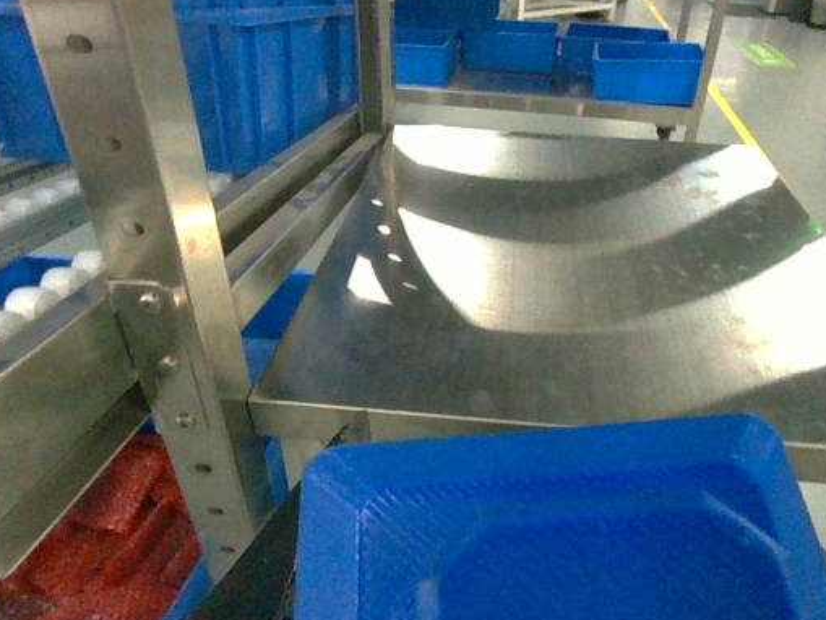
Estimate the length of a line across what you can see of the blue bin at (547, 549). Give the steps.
True size ≈ 4.9 cm
Opposite edges: (299, 549), (820, 549)
Size in pixels = 820 - 299 = 521 px
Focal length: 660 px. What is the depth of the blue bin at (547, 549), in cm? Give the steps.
Distance = focal length * true size / size in pixels = 660 * 4.9 / 521 = 6.2 cm
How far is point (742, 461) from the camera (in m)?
0.06
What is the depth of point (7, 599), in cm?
71.2
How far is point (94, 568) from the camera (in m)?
0.76
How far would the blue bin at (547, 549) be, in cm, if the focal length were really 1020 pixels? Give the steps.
Distance = focal length * true size / size in pixels = 1020 * 4.9 / 521 = 9.6 cm
